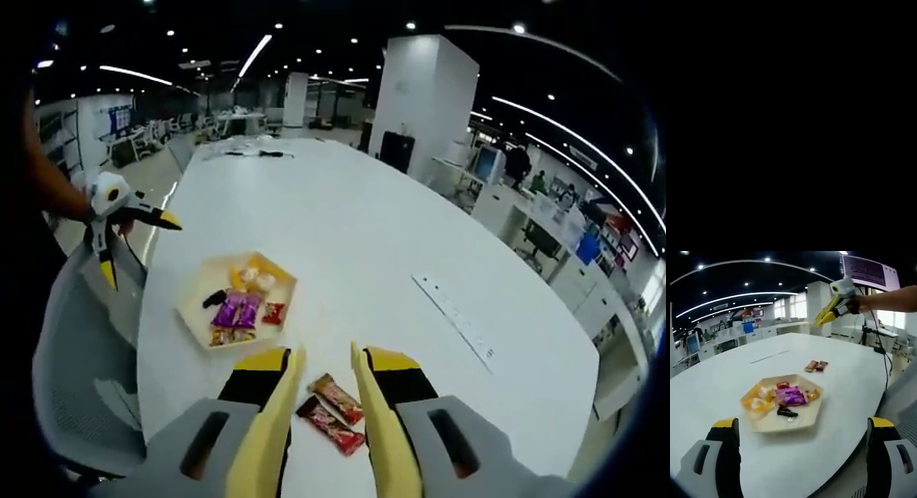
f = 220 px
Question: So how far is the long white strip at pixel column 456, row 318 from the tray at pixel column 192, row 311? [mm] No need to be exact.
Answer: Roughly 509mm

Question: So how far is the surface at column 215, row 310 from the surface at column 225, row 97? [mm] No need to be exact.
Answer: Roughly 6910mm

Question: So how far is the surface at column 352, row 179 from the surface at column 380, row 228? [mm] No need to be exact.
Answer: Roughly 427mm

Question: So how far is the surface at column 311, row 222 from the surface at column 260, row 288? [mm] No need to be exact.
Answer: Roughly 287mm

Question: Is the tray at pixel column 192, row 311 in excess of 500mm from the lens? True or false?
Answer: False

